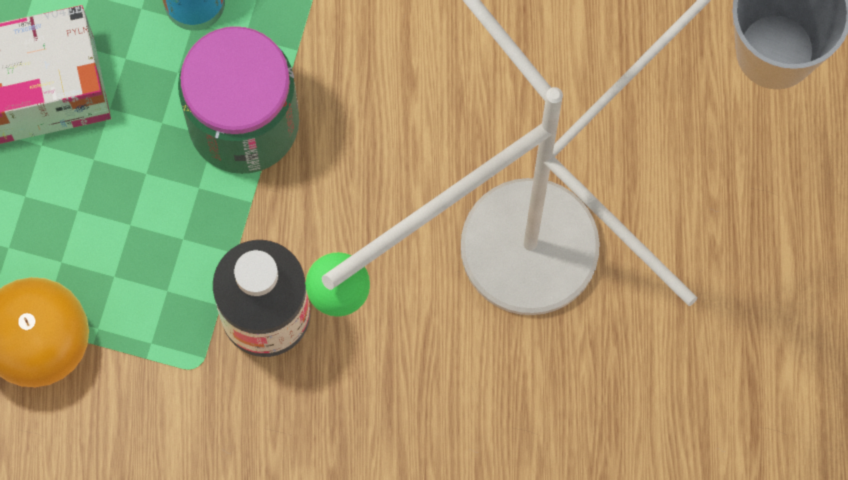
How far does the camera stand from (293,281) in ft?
6.860

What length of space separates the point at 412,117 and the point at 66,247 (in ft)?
0.923

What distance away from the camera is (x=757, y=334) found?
2.194 meters

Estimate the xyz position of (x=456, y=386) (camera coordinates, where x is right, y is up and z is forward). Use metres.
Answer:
(0.024, -0.110, 2.184)

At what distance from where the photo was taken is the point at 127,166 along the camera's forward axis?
2.222 metres

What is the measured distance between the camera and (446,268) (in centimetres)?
220.5

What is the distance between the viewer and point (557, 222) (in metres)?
2.199

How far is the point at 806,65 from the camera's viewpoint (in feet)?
6.410

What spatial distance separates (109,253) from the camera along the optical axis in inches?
86.84

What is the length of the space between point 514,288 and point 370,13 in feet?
0.810

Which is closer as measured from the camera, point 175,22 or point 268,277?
point 268,277

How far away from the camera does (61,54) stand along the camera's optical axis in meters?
2.163

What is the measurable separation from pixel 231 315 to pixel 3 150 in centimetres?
25.7

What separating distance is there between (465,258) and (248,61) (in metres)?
0.227

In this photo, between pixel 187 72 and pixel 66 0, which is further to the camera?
pixel 66 0

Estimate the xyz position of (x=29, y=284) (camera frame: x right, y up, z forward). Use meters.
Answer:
(-0.289, -0.033, 2.135)
